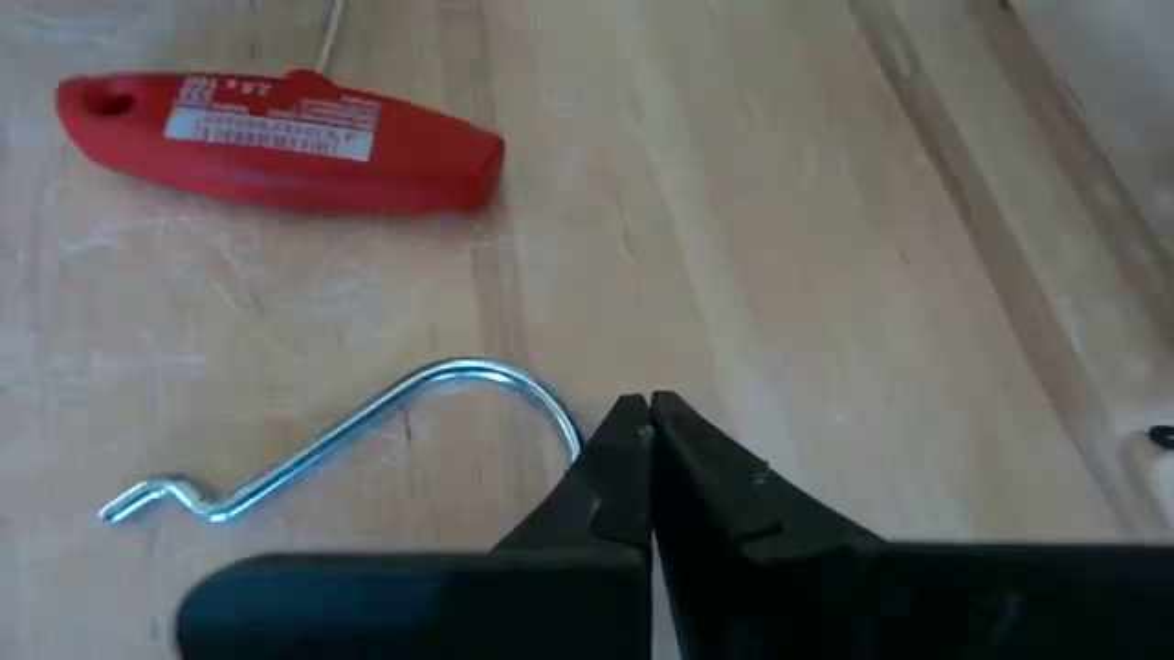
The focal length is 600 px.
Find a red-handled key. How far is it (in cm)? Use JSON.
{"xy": [287, 143], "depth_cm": 10.3}
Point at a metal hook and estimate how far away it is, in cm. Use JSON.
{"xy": [463, 367], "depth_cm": 11.0}
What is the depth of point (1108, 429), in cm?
13.0
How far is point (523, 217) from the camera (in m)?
0.124
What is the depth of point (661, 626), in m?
0.099
